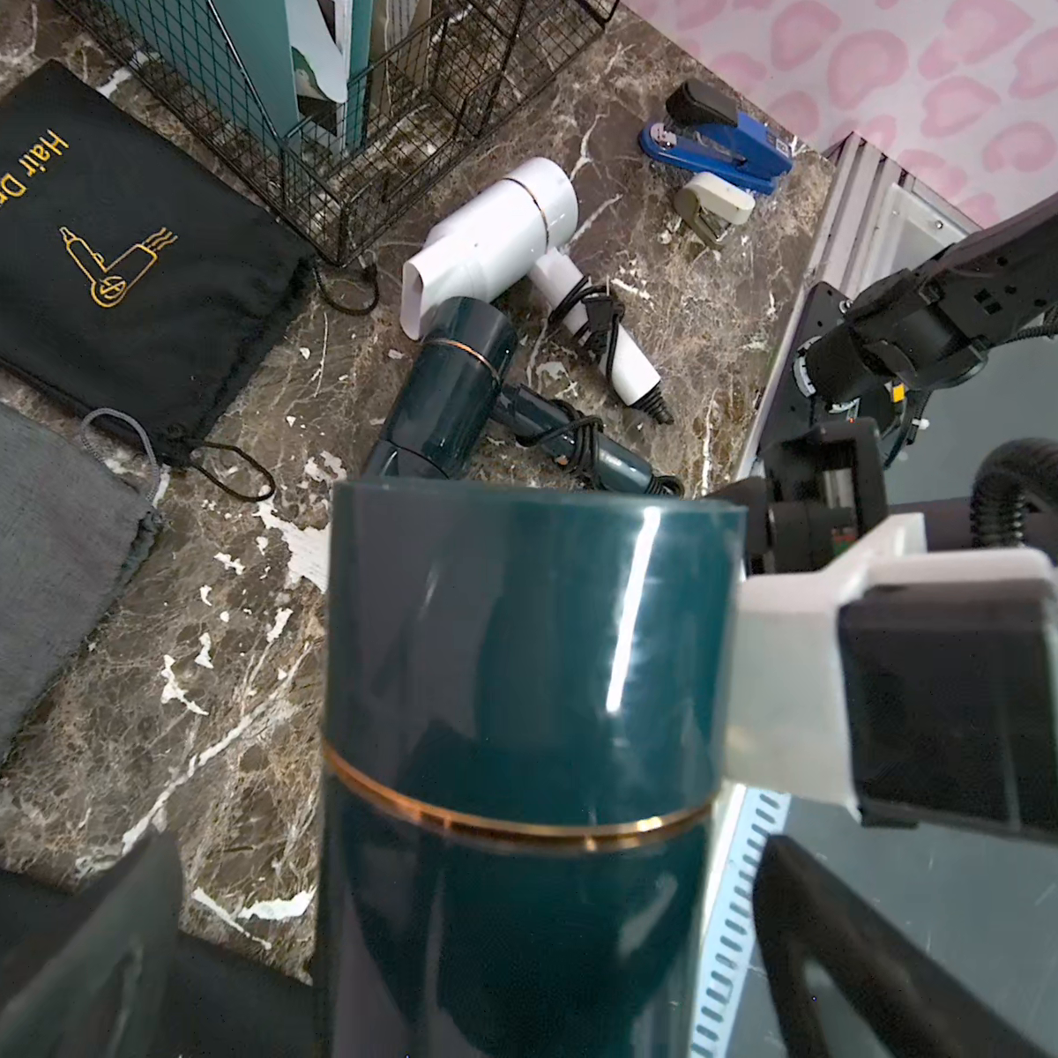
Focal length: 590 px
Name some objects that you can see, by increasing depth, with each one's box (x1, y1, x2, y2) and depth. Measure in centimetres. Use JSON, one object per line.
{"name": "white hair dryer", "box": [401, 158, 674, 424], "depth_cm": 44.0}
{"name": "black wire basket", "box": [59, 0, 620, 264], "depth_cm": 51.8}
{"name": "blue stapler", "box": [639, 79, 792, 195], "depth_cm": 55.7}

